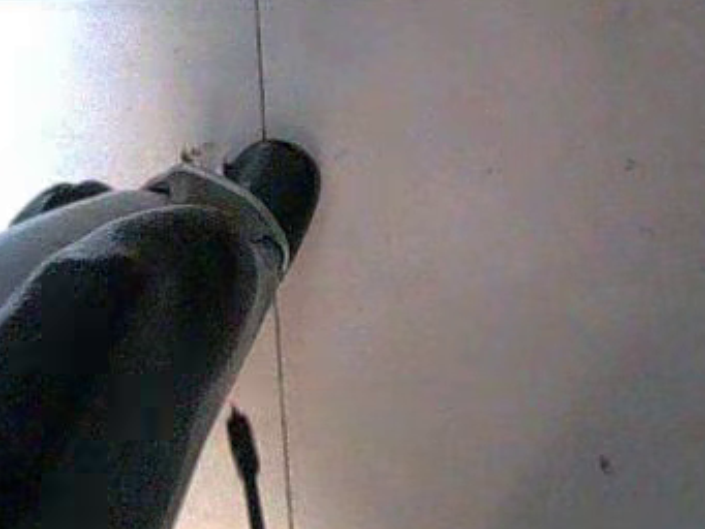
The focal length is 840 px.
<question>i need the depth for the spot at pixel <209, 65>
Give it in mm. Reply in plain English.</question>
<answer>The z-distance from the camera to the spot at pixel <209, 65> is 597 millimeters.</answer>
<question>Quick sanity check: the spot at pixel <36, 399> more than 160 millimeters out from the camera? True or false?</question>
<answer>false</answer>
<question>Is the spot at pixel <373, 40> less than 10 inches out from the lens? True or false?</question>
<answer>false</answer>
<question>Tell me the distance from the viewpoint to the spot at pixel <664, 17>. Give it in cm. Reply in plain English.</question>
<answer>The spot at pixel <664, 17> lies at roughly 59 centimeters from the camera.</answer>
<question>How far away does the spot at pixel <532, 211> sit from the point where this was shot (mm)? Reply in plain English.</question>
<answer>From the viewpoint of this photo, the spot at pixel <532, 211> is 613 millimeters away.</answer>
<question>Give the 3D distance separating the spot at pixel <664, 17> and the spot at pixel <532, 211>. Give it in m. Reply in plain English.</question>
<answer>Taking depth into account, the spot at pixel <664, 17> and the spot at pixel <532, 211> are 0.18 meters apart.</answer>
